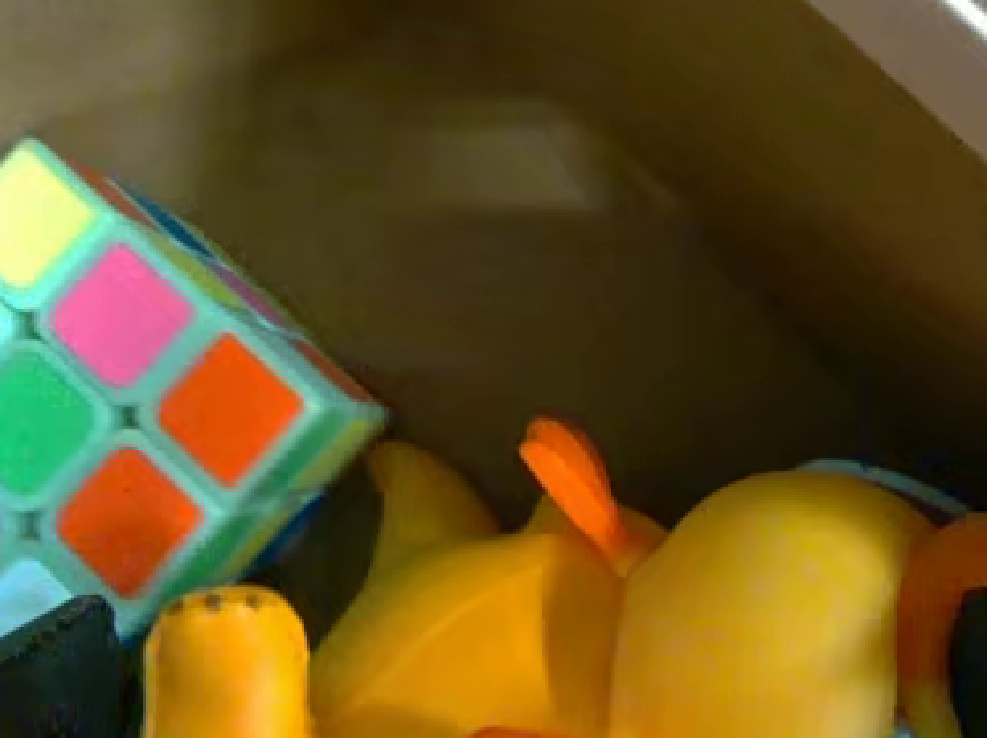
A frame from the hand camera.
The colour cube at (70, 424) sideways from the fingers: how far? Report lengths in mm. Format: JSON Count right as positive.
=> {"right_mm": -63}
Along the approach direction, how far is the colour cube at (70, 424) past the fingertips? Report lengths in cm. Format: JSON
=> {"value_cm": 2.6}
